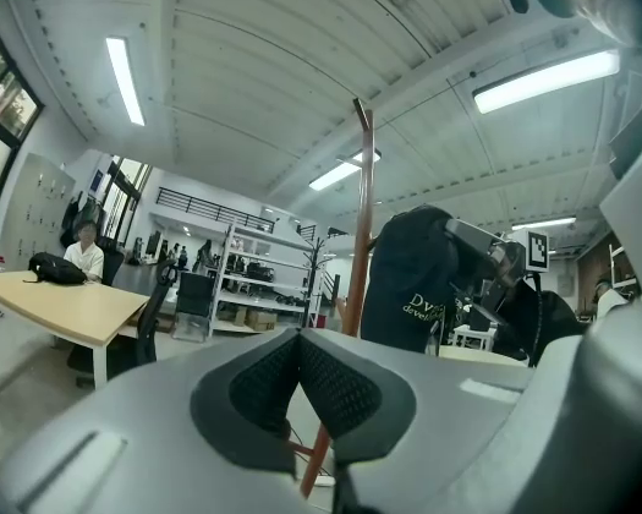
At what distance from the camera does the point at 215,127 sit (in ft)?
6.034

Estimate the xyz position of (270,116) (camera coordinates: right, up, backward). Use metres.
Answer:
(-0.535, 1.589, -1.694)

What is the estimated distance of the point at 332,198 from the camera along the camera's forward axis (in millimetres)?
3662

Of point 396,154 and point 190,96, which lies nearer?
point 190,96

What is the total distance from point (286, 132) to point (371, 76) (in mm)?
1192

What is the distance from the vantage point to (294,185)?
3265 mm

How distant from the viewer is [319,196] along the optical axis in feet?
11.900

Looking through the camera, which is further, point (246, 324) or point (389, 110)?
point (246, 324)

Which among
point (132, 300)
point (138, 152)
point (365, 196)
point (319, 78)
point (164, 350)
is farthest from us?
point (138, 152)

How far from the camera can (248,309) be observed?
3.045m

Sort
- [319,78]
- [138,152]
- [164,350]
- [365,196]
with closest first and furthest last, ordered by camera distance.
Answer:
[365,196]
[319,78]
[164,350]
[138,152]

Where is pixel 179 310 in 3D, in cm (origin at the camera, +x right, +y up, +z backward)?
(-190.2, -77.3, -205.3)

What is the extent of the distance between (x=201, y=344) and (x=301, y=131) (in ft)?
10.168

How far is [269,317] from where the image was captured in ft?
9.772

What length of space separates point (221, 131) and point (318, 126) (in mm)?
1320

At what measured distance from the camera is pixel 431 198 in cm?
280.4

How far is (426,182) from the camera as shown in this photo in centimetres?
258.8

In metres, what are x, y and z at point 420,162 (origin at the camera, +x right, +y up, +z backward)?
(1.352, 1.229, -2.158)

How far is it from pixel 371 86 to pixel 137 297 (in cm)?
271.8

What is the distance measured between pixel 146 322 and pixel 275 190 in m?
2.884

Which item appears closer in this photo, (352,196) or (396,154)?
(396,154)

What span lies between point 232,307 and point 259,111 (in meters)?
3.277

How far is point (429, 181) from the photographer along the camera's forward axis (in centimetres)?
253.2
